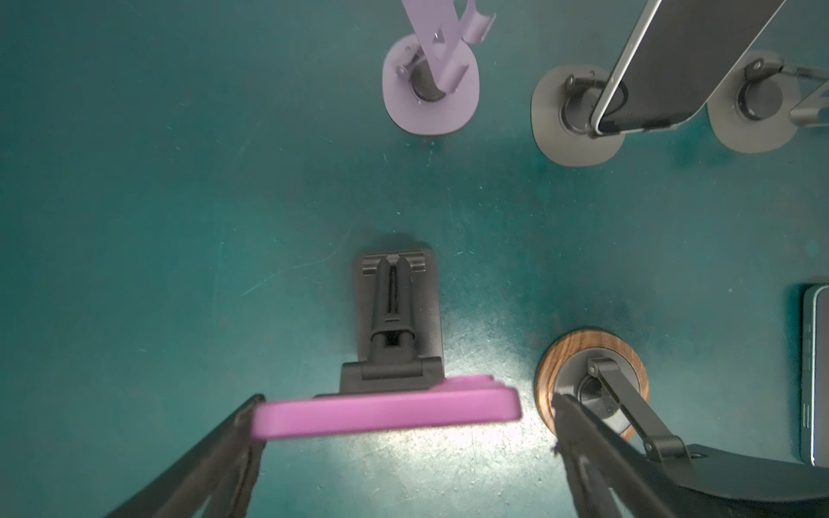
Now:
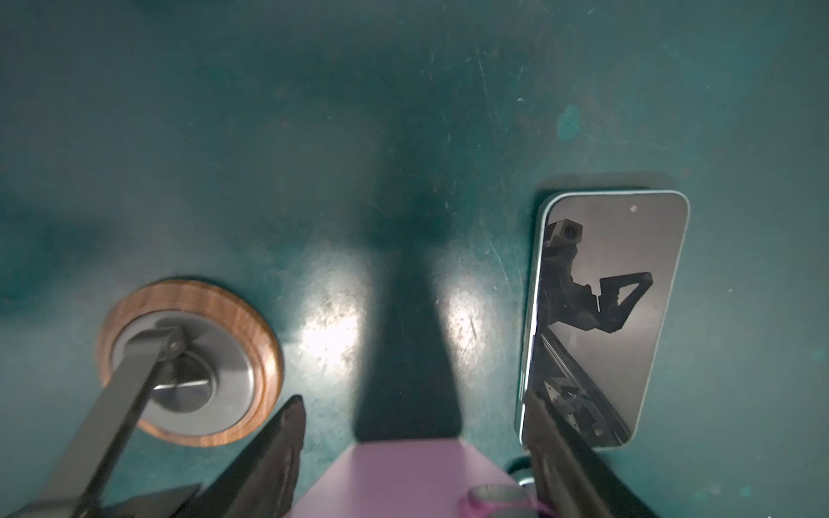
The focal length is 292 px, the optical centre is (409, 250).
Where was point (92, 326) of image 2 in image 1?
[530, 359]
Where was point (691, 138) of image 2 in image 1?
out of view
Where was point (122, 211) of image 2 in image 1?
[567, 288]
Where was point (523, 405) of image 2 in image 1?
[810, 429]
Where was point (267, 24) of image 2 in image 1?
[659, 200]
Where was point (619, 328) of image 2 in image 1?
out of view
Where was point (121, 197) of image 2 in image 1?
[569, 280]
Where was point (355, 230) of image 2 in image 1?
[696, 305]
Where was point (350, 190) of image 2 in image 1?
[694, 281]
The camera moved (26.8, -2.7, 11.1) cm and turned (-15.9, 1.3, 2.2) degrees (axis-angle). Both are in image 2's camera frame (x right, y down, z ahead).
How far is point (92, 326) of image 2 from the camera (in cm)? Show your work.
Same point in image 1: (530, 359)
Lens distortion: small
Corrected for the turn = (530, 359) rotated by (15.9, -1.3, -2.2) degrees = (518, 269)
Shift in x = 518 - 92 = 426 px
Pixels from centre = 518 - 409 = 109 px
Depth = (focal length * move right - pixels from centre * move ahead) / shift = (292 * 26.8 - 109 * 11.1) / 426 = (7825.6 - 1209.9) / 426 = 6615.7 / 426 = 15.5 cm
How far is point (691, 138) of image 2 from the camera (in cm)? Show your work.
Same point in image 1: out of view, so can't triangulate
Depth ≈ 14.1 cm
